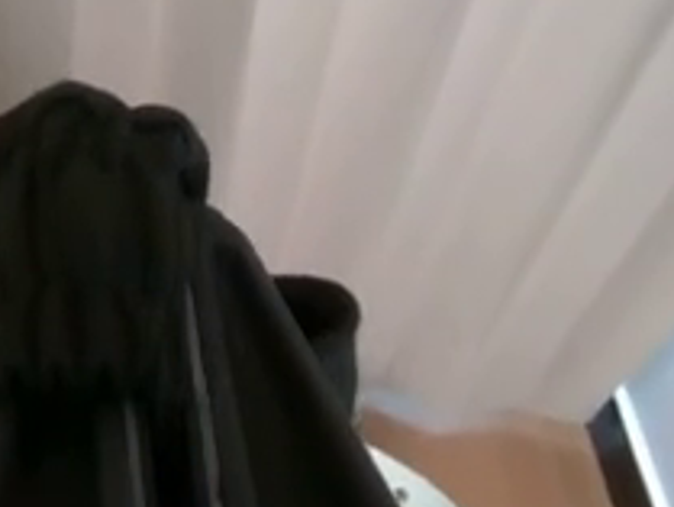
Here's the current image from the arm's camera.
* **estimated depth of the spot at column 369, row 121:** 1.1 metres.
* **the spot at column 301, row 101 z-depth:** 1.0 metres.
* **lens-to-spot at column 382, row 424 distance:** 1.6 metres.
* **measured depth of the spot at column 449, row 405:** 1.6 metres.
* **Euclidean the spot at column 611, row 75–the spot at column 649, row 382:** 0.6 metres.
